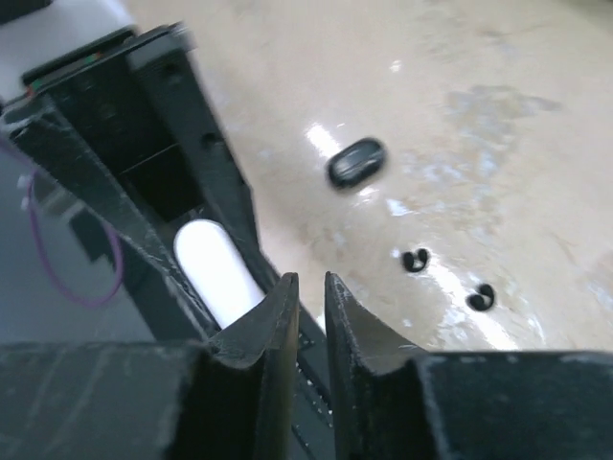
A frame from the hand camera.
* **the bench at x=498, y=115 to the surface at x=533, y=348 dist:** 23.5 centimeters.
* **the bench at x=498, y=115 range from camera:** 39.3 centimeters.
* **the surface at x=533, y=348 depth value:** 34.5 centimeters.
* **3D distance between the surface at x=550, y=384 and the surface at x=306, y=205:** 38.3 centimeters.
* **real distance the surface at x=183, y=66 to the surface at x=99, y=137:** 5.1 centimeters.
